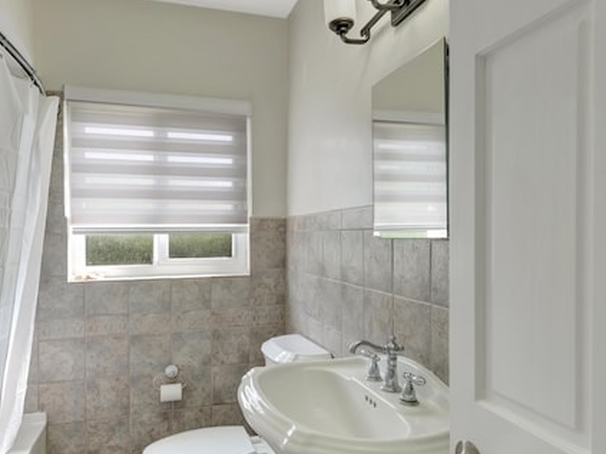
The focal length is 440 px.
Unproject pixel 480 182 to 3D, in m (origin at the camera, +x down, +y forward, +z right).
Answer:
(-0.07, 0.72, 0.29)

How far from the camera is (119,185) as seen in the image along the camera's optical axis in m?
2.14

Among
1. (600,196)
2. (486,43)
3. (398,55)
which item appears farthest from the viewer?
(398,55)

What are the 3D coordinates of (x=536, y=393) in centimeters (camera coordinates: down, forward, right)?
(23, 61, 32)

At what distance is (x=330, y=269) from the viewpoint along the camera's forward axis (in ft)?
5.95

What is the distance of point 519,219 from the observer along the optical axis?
2.11ft

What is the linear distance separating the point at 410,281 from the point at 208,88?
5.13ft

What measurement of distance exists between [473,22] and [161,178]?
1.78 meters

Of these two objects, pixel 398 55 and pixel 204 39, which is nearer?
pixel 398 55

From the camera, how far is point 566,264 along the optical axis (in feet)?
1.85

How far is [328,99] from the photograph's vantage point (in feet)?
6.13

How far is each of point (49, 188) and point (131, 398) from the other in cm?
109

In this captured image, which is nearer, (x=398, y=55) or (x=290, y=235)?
(x=398, y=55)

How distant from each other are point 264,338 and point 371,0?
1676mm

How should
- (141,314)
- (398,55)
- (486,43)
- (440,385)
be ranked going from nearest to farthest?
(486,43), (440,385), (398,55), (141,314)

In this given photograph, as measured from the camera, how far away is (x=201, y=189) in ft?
7.46

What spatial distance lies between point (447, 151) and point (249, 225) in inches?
54.3

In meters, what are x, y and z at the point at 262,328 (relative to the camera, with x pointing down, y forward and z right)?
(0.54, 2.32, -0.22)

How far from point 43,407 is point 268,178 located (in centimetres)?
156

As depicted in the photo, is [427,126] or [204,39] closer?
[427,126]

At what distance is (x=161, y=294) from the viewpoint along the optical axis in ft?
7.15

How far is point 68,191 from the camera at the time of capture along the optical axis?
2.07 m

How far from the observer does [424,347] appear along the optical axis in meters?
1.22
